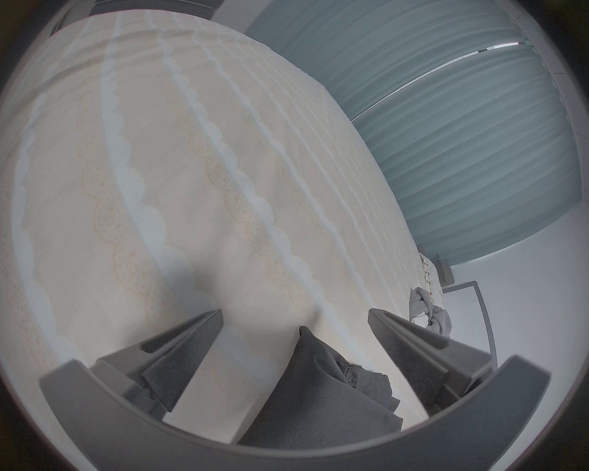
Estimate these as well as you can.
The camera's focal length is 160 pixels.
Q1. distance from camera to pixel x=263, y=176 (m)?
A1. Around 0.141 meters.

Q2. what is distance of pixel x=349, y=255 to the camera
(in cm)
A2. It's roughly 20.2 centimeters from the lens.

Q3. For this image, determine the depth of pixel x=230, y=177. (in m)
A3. It's roughly 0.116 meters from the lens.

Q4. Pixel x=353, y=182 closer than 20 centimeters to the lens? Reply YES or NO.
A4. NO.

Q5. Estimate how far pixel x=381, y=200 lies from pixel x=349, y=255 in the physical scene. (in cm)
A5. I get 40.6 centimeters.

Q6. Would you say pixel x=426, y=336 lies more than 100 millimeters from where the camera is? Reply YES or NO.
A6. NO.

